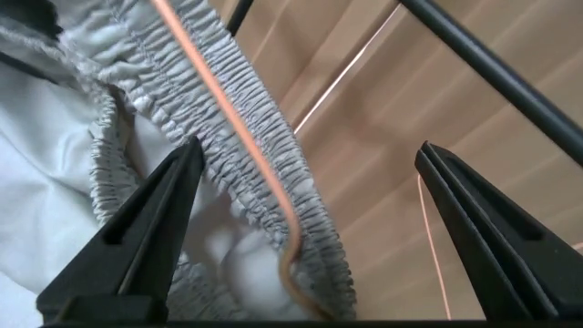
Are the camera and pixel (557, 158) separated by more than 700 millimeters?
No
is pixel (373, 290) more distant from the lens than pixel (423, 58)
Yes
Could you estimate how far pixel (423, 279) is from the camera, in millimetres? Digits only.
598
